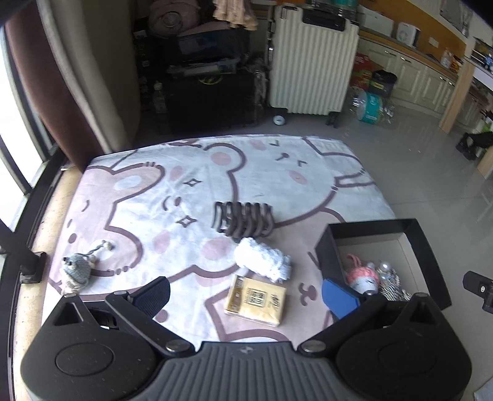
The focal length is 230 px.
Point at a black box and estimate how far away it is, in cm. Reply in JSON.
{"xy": [422, 244], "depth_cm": 32.3}
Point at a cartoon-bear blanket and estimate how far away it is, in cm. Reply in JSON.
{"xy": [191, 173], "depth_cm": 47.8}
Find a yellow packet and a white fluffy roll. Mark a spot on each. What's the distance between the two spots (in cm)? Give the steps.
Yellow packet: at (257, 299), depth ≈ 29.5 cm
White fluffy roll: at (263, 258), depth ≈ 31.6 cm
Difference in the image plane ≈ 5.4 cm
Depth difference = 31.6 - 29.5 = 2.1 cm
Total distance = √(difference in the image plane² + depth difference²) = √(5.4² + 2.1²) = 5.8 cm
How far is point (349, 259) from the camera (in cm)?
36.1
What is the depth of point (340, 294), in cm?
10.8
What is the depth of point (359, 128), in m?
0.998
